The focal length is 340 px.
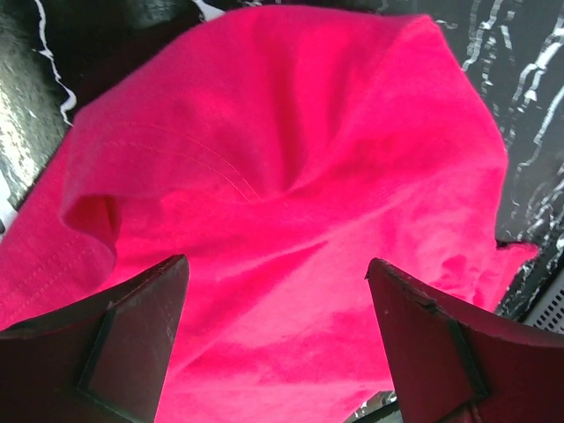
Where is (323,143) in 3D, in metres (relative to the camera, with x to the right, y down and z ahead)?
(0.017, -0.030, 0.143)

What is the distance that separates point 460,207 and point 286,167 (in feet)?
0.624

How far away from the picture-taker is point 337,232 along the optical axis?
195mm

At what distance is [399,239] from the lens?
0.859 feet

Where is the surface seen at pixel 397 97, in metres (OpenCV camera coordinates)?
(0.061, -0.063, 0.184)

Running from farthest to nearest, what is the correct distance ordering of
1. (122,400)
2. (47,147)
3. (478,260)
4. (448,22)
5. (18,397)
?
(478,260), (448,22), (47,147), (122,400), (18,397)

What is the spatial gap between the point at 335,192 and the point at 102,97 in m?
0.120

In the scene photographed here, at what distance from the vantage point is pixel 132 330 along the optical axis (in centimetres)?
9.5

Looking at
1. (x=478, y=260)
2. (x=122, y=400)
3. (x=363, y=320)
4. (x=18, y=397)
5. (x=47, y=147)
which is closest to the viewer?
(x=18, y=397)

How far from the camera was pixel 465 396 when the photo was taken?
7.2cm

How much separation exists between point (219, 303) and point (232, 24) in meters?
0.143

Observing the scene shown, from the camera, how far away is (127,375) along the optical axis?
93 millimetres

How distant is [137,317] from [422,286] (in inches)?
3.40

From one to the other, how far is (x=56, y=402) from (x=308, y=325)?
0.738ft

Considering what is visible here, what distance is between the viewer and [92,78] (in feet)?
0.411

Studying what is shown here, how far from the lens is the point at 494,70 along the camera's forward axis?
211 mm

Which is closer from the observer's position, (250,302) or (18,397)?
(18,397)

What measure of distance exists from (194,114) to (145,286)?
57mm

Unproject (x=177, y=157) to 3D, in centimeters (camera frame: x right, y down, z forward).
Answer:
(-3.4, -1.8, 10.9)

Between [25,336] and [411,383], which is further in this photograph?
[411,383]

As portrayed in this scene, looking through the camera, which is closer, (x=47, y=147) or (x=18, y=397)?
(x=18, y=397)

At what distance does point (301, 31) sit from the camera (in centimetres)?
12.9

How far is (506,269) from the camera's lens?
37.5 cm
